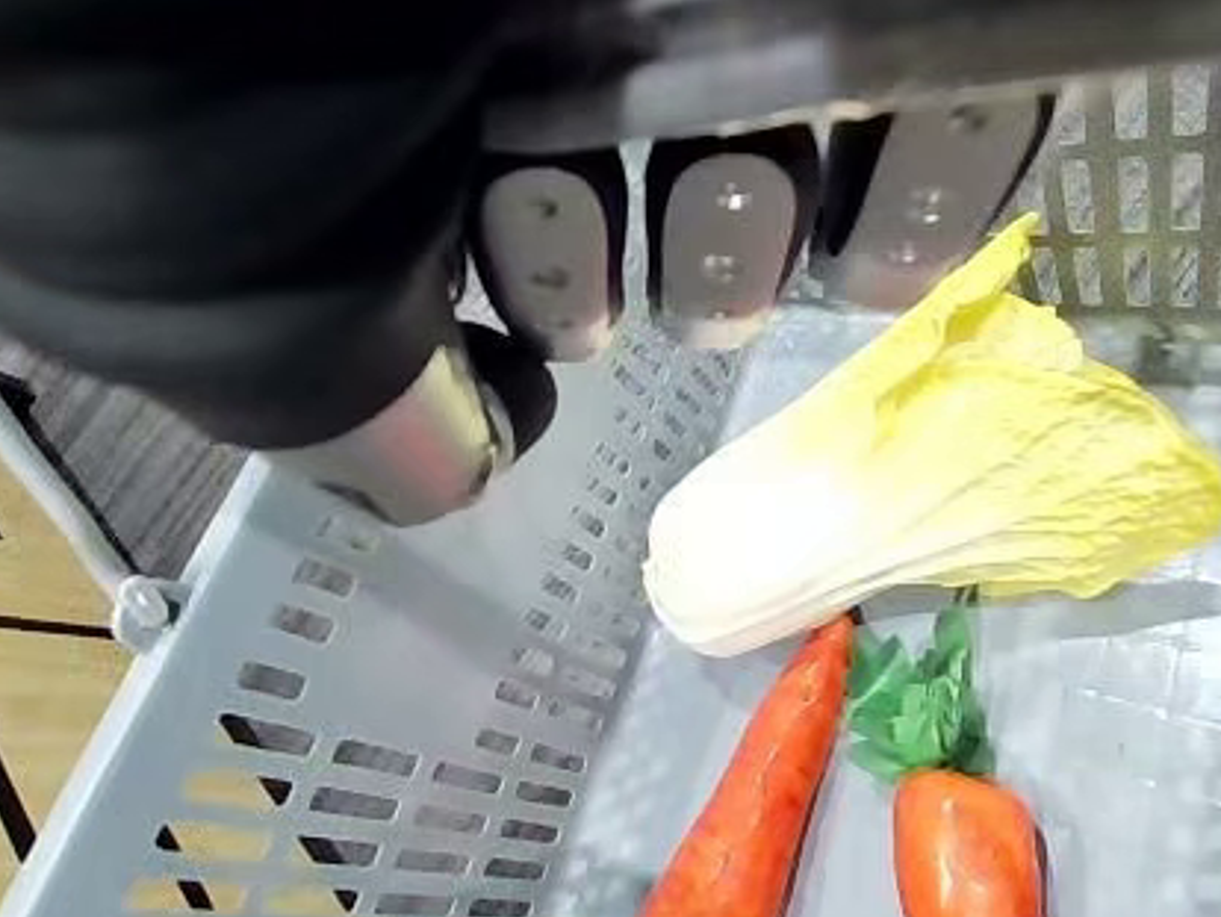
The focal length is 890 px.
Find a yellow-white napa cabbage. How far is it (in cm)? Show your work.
Pixel: (942, 479)
Edge pixels: (776, 641), (1121, 374)
Apparent span = √((1121 - 776)² + (641 - 374)²) = 436 px
Physical span ≈ 13.6 cm
Depth = focal length · physical span / apparent span = 890 · 13.6 / 436 = 27.8 cm
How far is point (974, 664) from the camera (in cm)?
28.8
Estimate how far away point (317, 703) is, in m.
0.236
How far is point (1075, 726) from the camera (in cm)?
27.2
